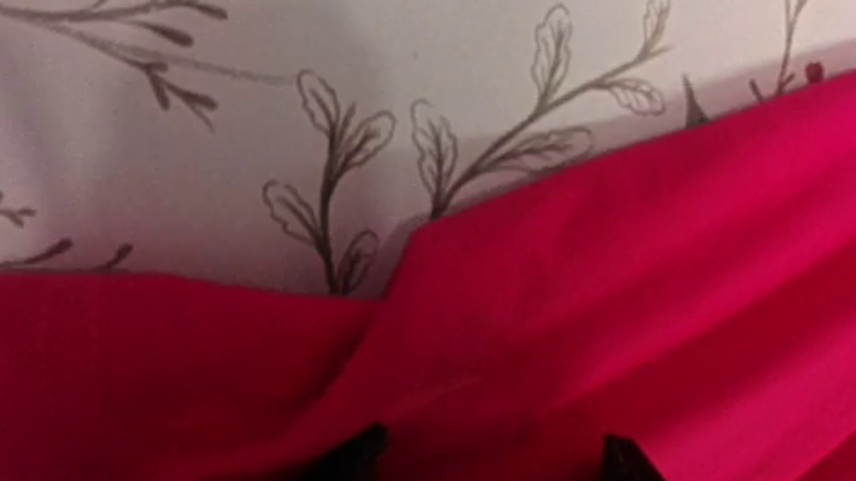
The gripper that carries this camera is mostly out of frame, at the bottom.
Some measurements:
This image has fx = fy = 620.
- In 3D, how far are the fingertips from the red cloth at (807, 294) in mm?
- 70 mm
